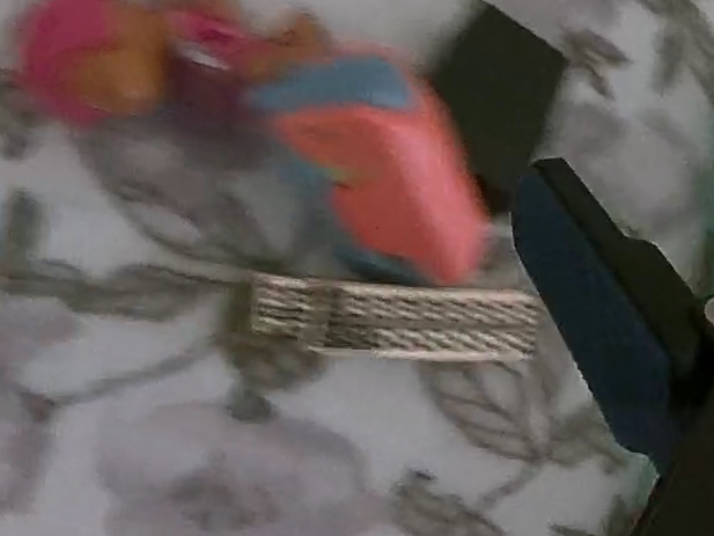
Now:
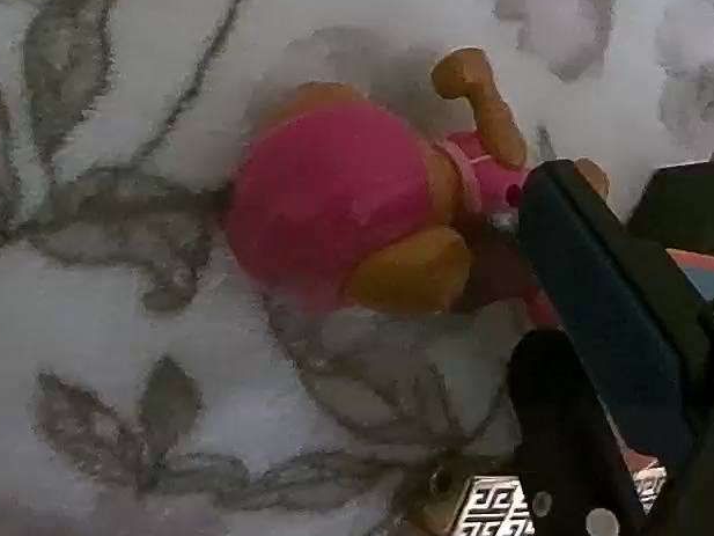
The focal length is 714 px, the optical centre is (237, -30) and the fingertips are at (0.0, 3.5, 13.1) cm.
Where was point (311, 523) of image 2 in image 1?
[151, 330]
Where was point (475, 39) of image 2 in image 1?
out of view
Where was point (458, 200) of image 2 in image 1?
[163, 44]
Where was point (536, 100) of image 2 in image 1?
out of view
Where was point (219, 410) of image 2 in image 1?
[57, 225]
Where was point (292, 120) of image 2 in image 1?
[45, 10]
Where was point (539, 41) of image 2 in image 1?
out of view
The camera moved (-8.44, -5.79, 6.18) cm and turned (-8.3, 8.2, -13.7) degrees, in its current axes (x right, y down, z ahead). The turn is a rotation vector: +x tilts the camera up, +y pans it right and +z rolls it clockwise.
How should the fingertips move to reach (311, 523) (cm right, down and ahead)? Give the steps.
Same point in image 1: (151, 330)
Lens distortion: too large to triangulate
Depth: about 11.8 cm
Right of the camera: about 1.6 cm
Down from the camera: about 11.8 cm
From the fingertips = (right, down, depth) - fingertips = (1.6, 11.8, 11.8) - (0.0, 3.5, 13.1) = (1.6, 8.3, -1.3) cm
Between the fingers? no
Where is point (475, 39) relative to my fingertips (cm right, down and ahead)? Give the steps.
Same point in image 1: out of view, so can't triangulate
Depth: about 15.8 cm
Right of the camera: about 5.5 cm
Down from the camera: about 1.6 cm
From the fingertips = (right, down, depth) - fingertips = (5.5, 1.6, 15.8) - (0.0, 3.5, 13.1) = (5.5, -1.9, 2.7) cm
Between the fingers? no
